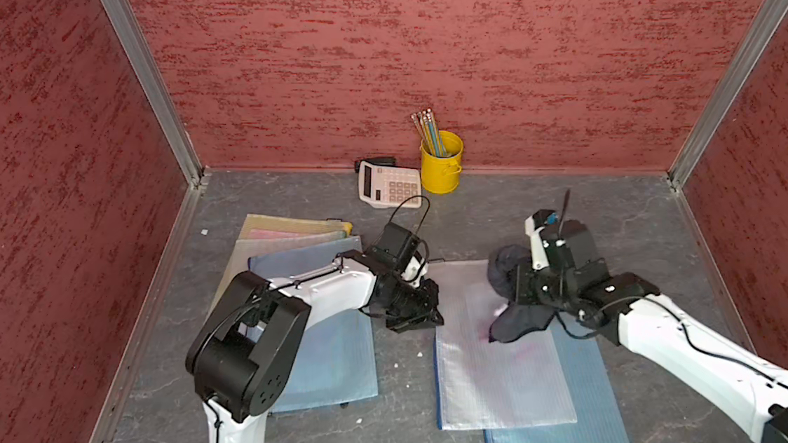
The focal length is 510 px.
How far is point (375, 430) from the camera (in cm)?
85.3
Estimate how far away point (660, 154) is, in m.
1.221
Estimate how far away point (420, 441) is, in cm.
84.2
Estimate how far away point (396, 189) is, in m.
1.169
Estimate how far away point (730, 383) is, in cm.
47.7
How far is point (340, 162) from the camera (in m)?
1.249
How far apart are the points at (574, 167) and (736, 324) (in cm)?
48.5
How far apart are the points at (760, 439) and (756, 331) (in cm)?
65.5
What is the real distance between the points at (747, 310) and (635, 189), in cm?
34.8
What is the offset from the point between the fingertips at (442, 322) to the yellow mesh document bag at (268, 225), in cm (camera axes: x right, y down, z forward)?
-37.6, -17.9, 19.4
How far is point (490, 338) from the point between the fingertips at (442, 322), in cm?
9.5
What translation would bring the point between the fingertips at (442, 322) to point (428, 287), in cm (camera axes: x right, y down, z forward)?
-2.7, -7.5, -7.3
